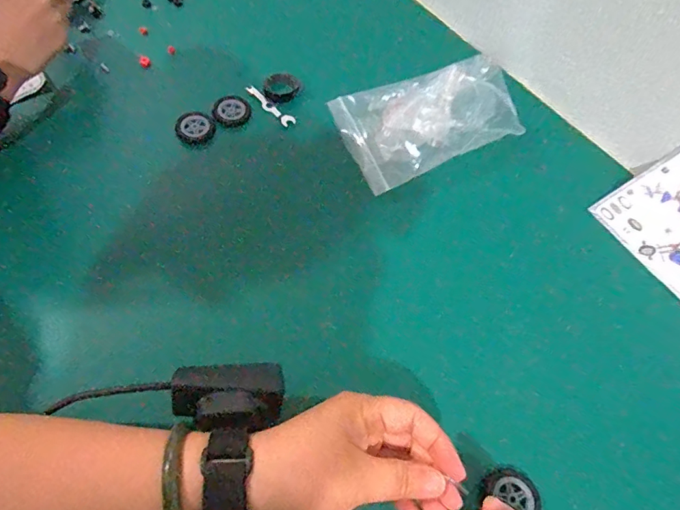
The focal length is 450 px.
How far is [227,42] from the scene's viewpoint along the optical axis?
550mm

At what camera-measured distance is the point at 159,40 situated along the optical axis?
0.492 m

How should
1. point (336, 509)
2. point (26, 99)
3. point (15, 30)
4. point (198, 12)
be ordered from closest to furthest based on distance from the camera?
point (336, 509) < point (15, 30) < point (26, 99) < point (198, 12)

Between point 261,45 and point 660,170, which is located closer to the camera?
point 660,170

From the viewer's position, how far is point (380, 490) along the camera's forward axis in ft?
0.829

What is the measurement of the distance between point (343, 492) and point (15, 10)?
1.483 feet

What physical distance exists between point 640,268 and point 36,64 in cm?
57.5

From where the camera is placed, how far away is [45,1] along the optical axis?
357 millimetres

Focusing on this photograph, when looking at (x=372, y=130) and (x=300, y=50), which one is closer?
(x=372, y=130)

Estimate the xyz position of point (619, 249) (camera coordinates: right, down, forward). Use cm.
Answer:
(24.8, -0.6, 43.1)

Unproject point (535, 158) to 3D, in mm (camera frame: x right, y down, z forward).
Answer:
(187, -94, 457)

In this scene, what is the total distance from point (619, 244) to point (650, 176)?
0.074 metres

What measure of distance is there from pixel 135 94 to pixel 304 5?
293 millimetres

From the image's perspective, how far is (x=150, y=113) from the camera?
0.508m

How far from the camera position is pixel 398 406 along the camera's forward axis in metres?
0.274

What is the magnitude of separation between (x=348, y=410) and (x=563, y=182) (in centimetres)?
32.3

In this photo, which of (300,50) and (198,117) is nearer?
(198,117)

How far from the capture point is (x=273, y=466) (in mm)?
238

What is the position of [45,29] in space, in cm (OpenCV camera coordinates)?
(-26.7, -20.4, 37.3)

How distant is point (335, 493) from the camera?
0.242 m

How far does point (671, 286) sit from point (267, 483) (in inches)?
14.95

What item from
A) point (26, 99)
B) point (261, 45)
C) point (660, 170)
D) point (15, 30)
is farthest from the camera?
point (261, 45)

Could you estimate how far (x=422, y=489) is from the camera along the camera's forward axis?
0.864ft
